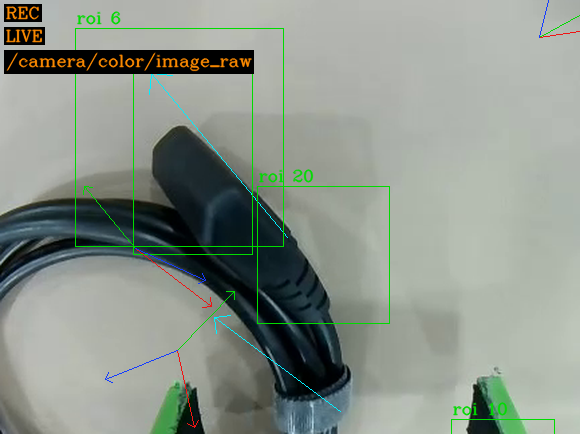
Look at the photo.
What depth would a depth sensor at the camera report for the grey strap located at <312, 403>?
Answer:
127 mm
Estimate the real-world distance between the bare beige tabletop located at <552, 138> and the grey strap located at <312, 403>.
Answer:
105 mm
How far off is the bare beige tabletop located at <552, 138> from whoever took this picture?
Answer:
130 mm
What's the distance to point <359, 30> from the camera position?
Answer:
125 mm
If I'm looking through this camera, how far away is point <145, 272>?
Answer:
144 mm
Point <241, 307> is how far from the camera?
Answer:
127 mm
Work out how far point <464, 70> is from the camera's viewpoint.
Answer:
127 mm
